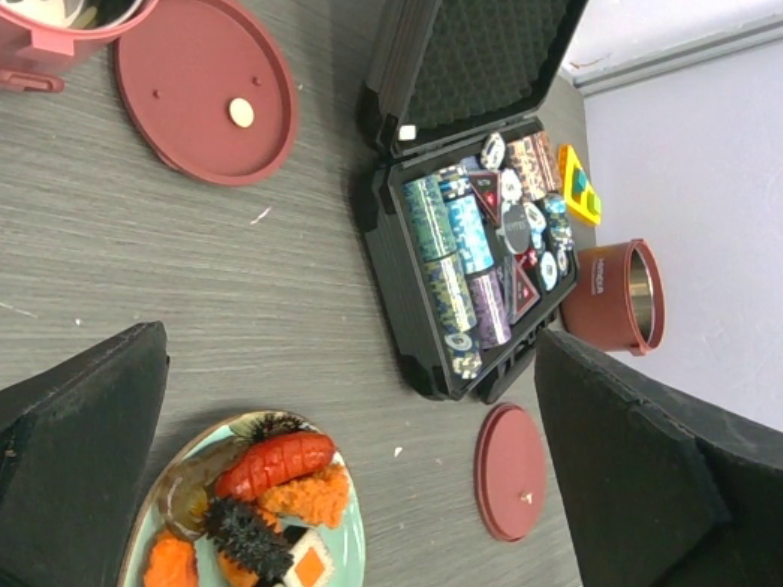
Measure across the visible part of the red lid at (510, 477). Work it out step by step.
Real span ≈ 14.0 cm
Endpoints: (510, 405), (510, 541)
Span in pixels = 541 - 405 = 136 px
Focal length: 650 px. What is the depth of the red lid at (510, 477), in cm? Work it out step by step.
Depth = focal length × real span / span in pixels = 650 × 14.0 / 136 = 66.9 cm
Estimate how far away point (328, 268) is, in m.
0.53
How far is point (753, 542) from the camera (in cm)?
6.6
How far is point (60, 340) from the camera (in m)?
0.36
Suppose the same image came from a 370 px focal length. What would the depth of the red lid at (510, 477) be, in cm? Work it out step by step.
Depth = focal length × real span / span in pixels = 370 × 14.0 / 136 = 38.1 cm
